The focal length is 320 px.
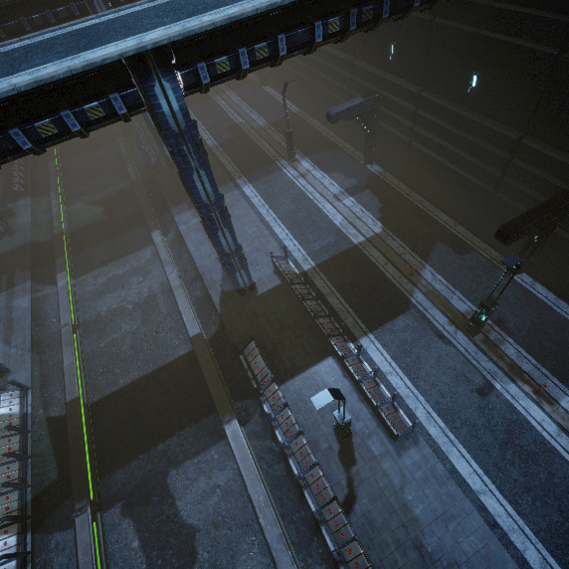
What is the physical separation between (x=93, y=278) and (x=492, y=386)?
78.4ft

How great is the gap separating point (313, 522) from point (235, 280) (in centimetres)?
1077

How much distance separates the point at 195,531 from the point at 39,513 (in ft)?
21.4

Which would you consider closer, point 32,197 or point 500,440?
point 500,440

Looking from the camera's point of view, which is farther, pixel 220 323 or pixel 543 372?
pixel 220 323

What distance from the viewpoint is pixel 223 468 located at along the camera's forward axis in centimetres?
1412

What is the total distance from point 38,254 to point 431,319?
26.4 m

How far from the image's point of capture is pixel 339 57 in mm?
20835

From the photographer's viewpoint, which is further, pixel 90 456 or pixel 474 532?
pixel 90 456

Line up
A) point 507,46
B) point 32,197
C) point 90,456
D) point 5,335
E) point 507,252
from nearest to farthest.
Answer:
point 507,46, point 90,456, point 507,252, point 5,335, point 32,197

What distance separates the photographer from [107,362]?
17945mm

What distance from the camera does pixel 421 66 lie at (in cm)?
1593

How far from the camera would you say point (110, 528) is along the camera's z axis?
13.5 m

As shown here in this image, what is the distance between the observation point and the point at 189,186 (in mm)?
11799

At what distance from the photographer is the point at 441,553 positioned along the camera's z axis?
10.8 m

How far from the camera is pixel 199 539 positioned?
12.8m

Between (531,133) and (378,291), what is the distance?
9295 millimetres

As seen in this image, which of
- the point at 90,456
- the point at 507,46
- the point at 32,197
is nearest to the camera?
the point at 507,46

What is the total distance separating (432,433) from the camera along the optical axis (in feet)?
41.9

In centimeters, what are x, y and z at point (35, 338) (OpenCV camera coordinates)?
(-1434, 309, 1851)

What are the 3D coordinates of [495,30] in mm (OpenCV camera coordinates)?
(8230, -9911, 12032)

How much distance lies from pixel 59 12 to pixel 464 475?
2962cm

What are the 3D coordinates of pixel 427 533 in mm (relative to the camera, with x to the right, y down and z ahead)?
(4858, 8463, 11089)
